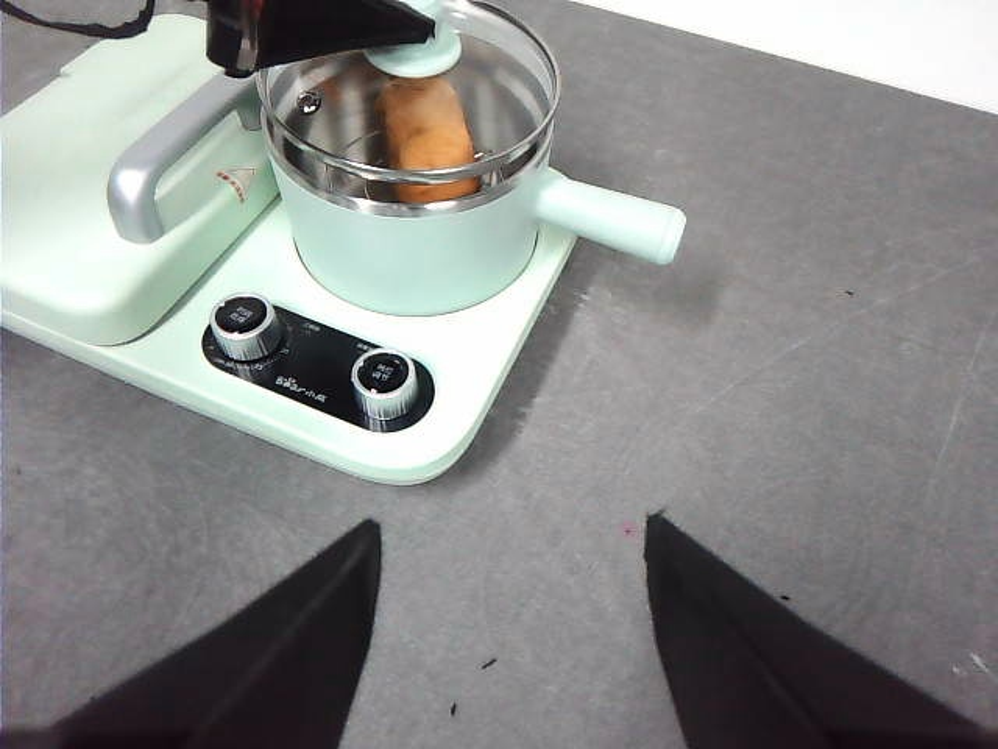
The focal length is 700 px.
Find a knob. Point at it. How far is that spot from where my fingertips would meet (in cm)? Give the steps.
Where the fingertips would meet: pixel (517, 541), depth: about 12.3 cm
Knob: pixel (247, 328), depth: about 37.0 cm
Forward = object depth - fingertip depth = 37.0 - 12.3 = 24.7 cm
Right of the fingertips: about -14.0 cm
Down from the fingertips: about -5.3 cm
Total distance = sqrt(forward^2 + right^2 + down^2) = sqrt(24.7^2 + (-14.0)^2 + (-5.3)^2) = 28.9 cm
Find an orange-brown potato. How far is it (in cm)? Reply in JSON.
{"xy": [428, 133], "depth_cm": 37.3}
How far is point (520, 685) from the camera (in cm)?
35.0
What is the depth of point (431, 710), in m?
0.341
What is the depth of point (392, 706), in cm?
34.1
